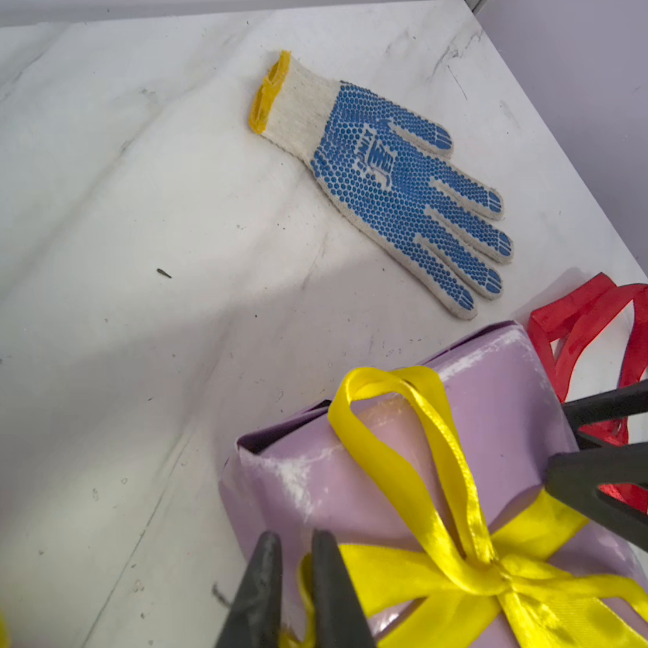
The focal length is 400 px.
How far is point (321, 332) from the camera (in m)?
0.227
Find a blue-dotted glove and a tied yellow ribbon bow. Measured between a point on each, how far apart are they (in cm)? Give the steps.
Blue-dotted glove: at (400, 180), depth ≈ 28.9 cm
Tied yellow ribbon bow: at (480, 569), depth ≈ 12.4 cm
Offset across the image ≈ 17.4 cm
Depth offset = 28.9 − 12.4 = 16.5 cm
Total distance = √(offset across the image² + depth offset²) = √(17.4² + 16.5²) = 24.0 cm
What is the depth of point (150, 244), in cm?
20.1
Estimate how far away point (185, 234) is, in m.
0.211
